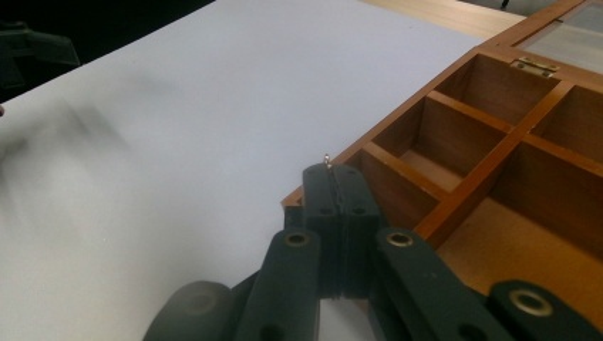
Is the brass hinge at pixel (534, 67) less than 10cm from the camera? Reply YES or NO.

NO

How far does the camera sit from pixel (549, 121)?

roughly 20.8cm

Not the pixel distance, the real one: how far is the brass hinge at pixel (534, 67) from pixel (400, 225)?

roughly 14.3cm

